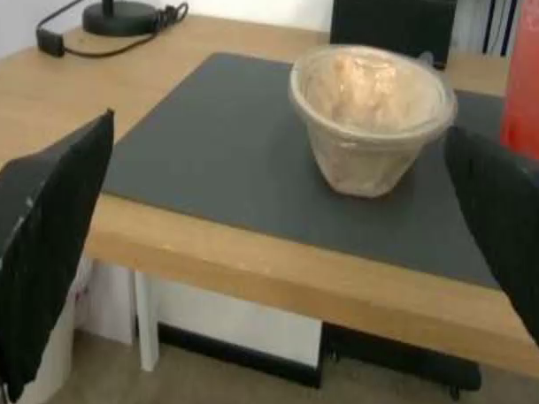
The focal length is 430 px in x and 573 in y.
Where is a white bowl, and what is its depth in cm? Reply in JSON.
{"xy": [370, 105], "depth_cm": 47.3}
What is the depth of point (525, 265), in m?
0.09
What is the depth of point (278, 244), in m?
0.33
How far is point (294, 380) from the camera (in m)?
1.21
